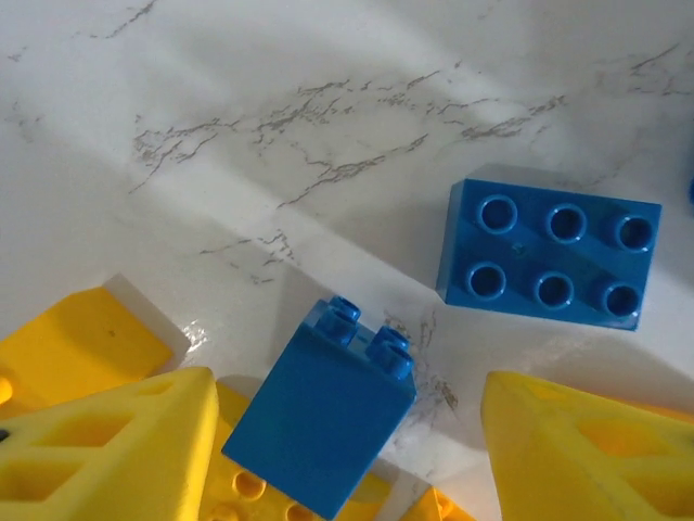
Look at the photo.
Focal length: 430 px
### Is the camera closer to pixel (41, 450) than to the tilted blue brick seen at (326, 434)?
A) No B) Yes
B

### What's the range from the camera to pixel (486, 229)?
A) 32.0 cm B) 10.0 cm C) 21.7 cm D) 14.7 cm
B

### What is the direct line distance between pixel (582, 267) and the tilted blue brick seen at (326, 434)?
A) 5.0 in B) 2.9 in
B

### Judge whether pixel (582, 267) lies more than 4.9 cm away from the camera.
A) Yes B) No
A

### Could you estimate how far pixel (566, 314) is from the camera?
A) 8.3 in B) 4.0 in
B

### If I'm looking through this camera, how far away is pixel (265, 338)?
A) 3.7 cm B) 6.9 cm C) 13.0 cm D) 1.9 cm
C

